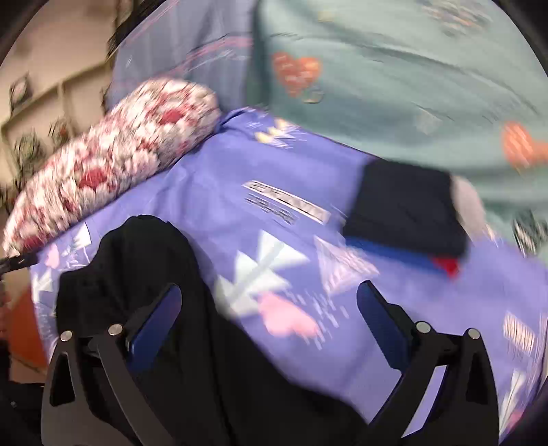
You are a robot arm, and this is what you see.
### Is distance camera to the surface at <295, 259> smaller than 400 mm?
Yep.

### the depth at the surface at <293, 403>, in millimeters?
173

### Of the two, the surface at <349, 196> and the surface at <280, 406>, which one is farther back?
surface at <349, 196>

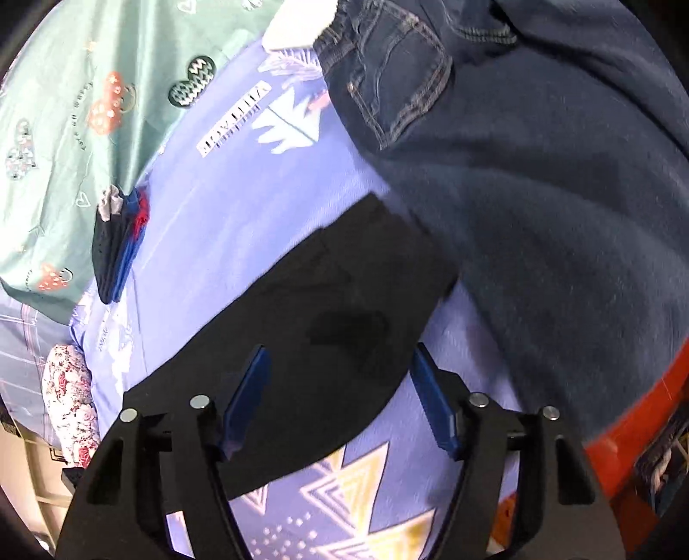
### Is distance camera to the surface at <261, 327> smaller than 100 mm?
Nope.

### the depth at the surface at <169, 131>, in millimeters?
491

### Of the two, the surface at <218, 434> and the surface at <375, 203>, which one is farther back?
surface at <375, 203>

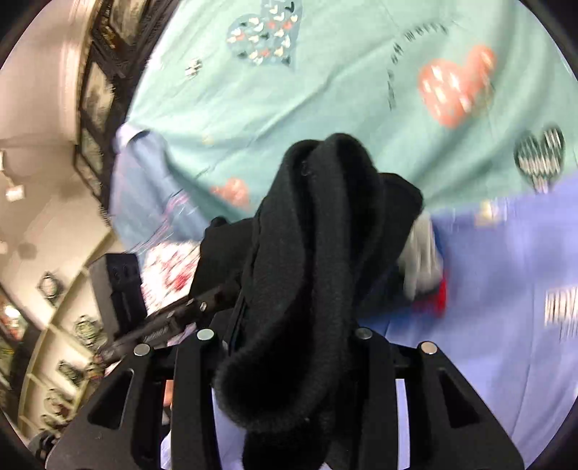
### Is distance camera to the surface at <270, 135> smaller than 700 mm?
Yep.

### the depth at the surface at <232, 92>, in millimeters?
363

### Of the two, the surface at <456, 316> and the surface at <120, 159>, which one is farther back?
surface at <120, 159>

